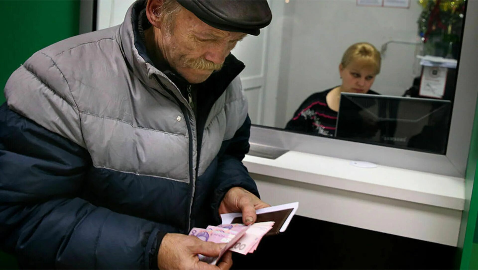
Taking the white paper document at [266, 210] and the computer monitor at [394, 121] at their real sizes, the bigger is the computer monitor.
